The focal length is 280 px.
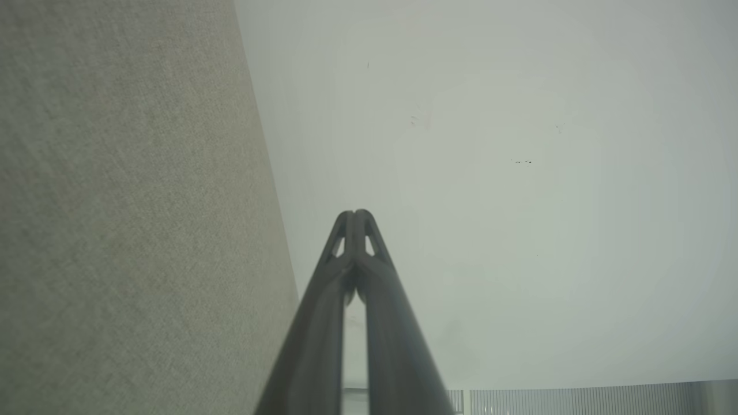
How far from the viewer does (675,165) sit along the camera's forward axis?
1.866 ft

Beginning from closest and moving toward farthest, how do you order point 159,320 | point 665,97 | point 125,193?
1. point 125,193
2. point 159,320
3. point 665,97

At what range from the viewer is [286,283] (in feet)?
1.43

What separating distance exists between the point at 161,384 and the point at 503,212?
65.7 centimetres

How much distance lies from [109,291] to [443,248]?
2.142ft

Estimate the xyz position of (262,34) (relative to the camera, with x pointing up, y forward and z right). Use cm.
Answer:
(28.4, 48.0, -18.0)

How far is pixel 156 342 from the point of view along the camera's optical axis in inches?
6.96

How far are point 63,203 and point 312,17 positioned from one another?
0.47 meters

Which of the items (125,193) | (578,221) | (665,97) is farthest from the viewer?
(578,221)

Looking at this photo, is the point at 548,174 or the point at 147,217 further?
the point at 548,174

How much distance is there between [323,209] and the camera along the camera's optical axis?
0.68m

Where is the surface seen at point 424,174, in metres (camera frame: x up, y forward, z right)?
(0.053, 0.612, 0.123)

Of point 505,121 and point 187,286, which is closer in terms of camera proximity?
point 187,286

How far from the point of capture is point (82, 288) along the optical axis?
0.429 ft

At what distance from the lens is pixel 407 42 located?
488mm

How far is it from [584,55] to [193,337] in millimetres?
692

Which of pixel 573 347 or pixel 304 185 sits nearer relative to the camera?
pixel 304 185

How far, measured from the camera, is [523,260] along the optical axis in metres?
0.71

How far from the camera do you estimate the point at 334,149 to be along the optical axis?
1.947 ft

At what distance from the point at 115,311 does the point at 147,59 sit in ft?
0.49

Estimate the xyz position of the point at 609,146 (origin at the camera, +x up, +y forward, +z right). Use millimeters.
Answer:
(110, 565, 499)

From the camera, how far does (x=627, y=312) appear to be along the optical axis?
770mm

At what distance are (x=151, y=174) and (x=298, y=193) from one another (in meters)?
0.48
